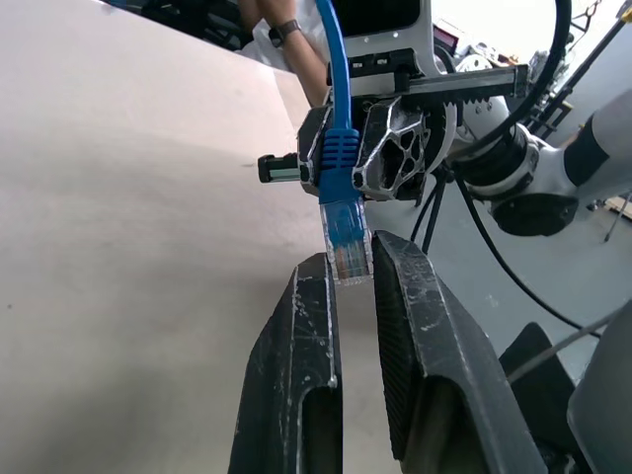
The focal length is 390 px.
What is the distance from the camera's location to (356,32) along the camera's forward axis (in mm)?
168

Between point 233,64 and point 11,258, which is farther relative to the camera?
point 233,64

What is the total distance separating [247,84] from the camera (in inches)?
19.82

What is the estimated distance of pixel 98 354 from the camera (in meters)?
0.17

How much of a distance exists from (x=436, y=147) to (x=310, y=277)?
0.14m

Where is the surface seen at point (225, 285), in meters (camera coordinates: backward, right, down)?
(-0.224, -0.052, 0.028)

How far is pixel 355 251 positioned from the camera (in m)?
0.10

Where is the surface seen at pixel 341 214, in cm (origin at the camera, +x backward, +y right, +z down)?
(-10.7, 0.7, -0.6)

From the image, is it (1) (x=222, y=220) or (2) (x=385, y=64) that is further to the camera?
(1) (x=222, y=220)

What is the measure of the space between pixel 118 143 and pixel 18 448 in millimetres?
213

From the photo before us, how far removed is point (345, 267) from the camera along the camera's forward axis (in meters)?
0.10

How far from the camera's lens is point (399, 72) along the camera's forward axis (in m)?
0.16

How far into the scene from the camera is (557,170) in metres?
0.30

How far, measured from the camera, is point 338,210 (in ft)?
0.35

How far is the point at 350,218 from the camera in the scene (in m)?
0.11

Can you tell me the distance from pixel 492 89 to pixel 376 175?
0.201 feet

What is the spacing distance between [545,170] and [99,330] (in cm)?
31.9

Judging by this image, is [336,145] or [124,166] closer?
[336,145]

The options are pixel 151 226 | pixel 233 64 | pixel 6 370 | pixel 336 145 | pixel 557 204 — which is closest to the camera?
pixel 336 145

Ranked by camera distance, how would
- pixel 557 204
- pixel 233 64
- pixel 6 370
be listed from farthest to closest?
pixel 233 64 > pixel 557 204 > pixel 6 370

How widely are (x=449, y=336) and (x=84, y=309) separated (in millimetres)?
176

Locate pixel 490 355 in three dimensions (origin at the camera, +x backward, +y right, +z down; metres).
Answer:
(-0.061, 0.028, 0.019)

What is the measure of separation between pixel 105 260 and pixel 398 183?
15.7cm
